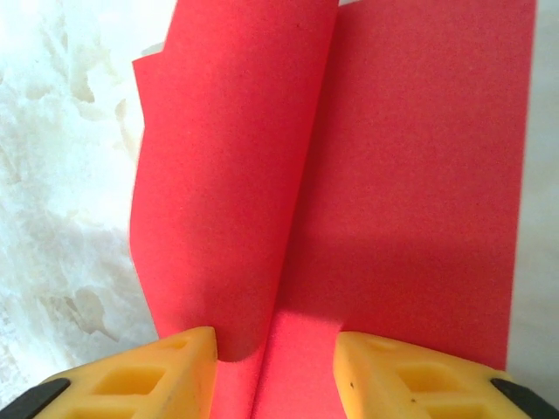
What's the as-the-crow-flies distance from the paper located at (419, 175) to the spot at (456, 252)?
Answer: ~0.7 inches
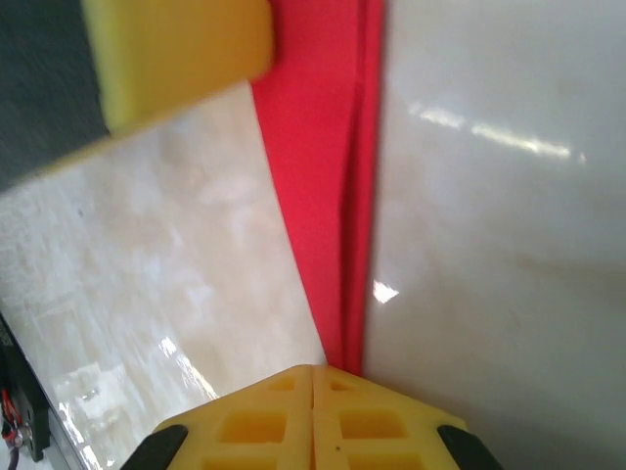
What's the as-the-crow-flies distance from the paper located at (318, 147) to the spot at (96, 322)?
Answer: ~6.4 inches
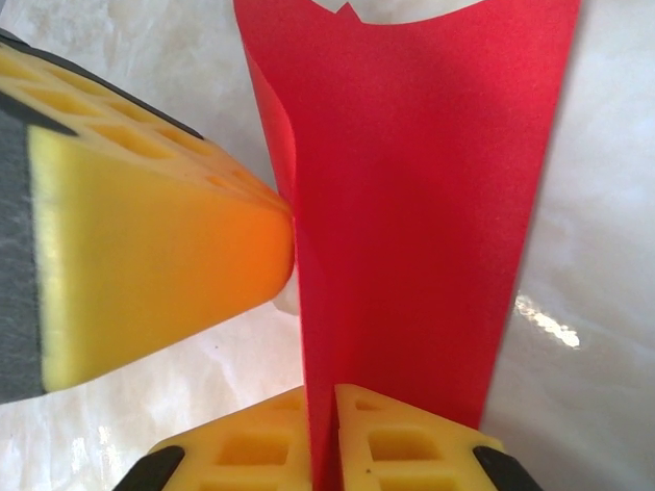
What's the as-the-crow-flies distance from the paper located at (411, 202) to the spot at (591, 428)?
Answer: ~2.2 inches
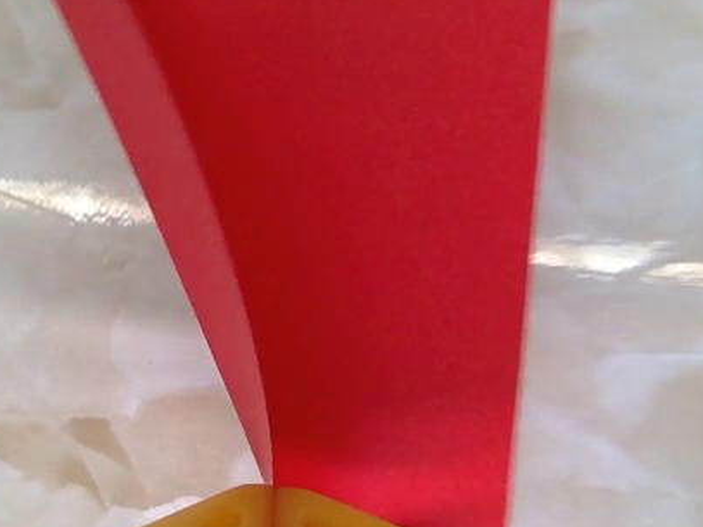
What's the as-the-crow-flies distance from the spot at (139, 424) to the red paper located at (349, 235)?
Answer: ~2.4 inches
